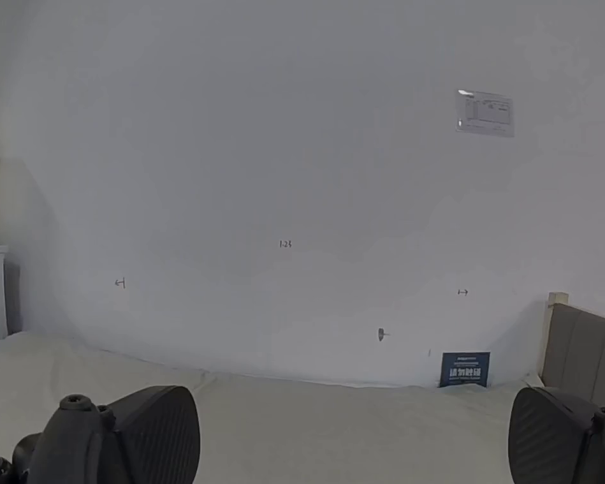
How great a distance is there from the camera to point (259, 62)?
122.2 centimetres

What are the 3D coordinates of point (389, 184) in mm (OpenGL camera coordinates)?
(289, 192, -1169)

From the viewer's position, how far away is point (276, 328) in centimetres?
121.7

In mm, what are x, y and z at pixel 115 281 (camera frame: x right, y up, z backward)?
(-730, -155, -1301)

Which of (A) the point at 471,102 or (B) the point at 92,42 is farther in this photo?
(B) the point at 92,42

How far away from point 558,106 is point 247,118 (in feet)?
3.86

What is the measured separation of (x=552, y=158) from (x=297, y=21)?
1.09 m

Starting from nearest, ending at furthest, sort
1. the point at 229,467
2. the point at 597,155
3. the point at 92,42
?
the point at 229,467 < the point at 597,155 < the point at 92,42

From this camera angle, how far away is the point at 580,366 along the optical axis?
77.8cm

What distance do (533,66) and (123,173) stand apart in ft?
5.38

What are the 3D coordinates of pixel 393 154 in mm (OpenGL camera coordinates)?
(303, 295, -1166)

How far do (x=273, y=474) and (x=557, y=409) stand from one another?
0.74m

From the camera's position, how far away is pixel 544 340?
1.03 meters

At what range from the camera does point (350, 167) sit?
1.19 m

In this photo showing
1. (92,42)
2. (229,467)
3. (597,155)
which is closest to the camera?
(229,467)

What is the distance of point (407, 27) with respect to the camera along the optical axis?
1.15m

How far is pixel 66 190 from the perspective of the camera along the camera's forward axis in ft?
4.38

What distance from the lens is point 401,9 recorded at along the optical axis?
45.27 inches

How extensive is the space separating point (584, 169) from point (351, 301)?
1023 mm

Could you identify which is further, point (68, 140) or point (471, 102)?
point (68, 140)

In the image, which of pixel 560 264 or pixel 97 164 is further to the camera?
pixel 97 164

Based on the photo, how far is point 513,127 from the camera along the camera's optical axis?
110.7cm

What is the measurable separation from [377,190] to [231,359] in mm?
778
